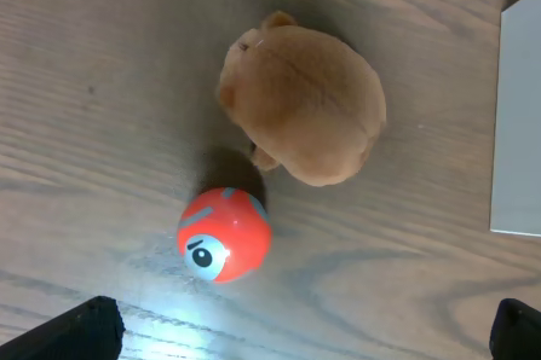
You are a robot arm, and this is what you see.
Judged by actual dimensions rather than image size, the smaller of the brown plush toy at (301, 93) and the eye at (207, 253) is the eye.
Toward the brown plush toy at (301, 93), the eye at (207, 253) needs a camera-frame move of 0.05 m to the right, 0.09 m up and 0.01 m back.
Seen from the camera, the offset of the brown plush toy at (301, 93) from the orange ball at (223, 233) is 0.04 m to the right, 0.08 m up and 0.01 m back.
